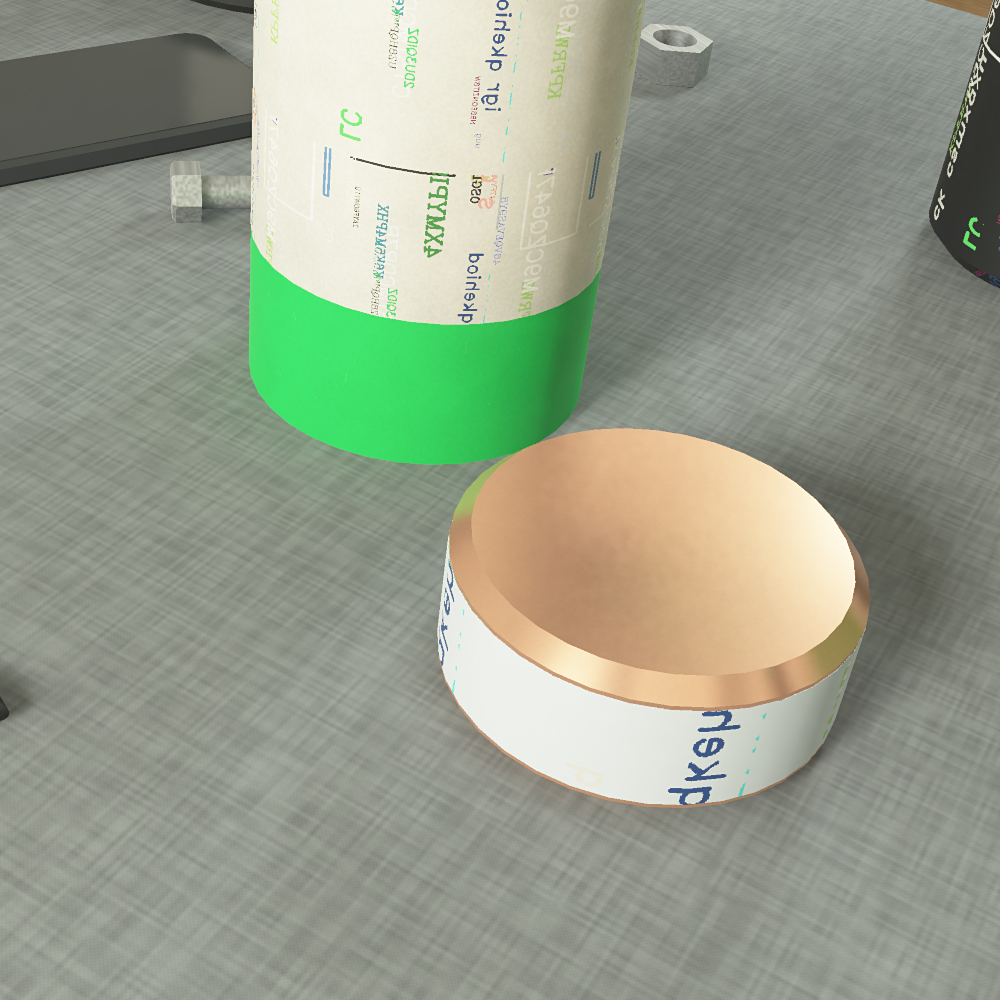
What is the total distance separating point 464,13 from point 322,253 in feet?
0.220

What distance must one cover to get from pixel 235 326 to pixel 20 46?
0.642ft

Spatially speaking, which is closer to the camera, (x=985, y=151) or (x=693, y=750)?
(x=693, y=750)

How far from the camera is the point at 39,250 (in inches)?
17.56

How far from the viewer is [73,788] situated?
0.294m

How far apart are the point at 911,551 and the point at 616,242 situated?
0.508 ft

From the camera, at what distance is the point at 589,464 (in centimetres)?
33.3

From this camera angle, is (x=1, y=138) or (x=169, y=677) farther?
(x=1, y=138)

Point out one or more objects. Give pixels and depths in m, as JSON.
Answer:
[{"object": "can", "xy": [649, 616], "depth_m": 0.297}]

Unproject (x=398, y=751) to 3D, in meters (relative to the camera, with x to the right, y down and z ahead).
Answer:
(-0.020, 0.049, 0.310)

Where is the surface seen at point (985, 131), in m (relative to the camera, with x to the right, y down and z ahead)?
(0.145, -0.110, 0.473)

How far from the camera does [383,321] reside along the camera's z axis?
14.26 inches

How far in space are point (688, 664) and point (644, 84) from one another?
0.354 meters

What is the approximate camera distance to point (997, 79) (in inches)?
18.29

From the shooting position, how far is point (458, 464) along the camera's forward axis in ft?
1.271

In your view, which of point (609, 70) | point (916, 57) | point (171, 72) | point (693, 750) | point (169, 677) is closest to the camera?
point (693, 750)

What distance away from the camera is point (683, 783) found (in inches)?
11.69

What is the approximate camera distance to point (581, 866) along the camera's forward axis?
0.293m
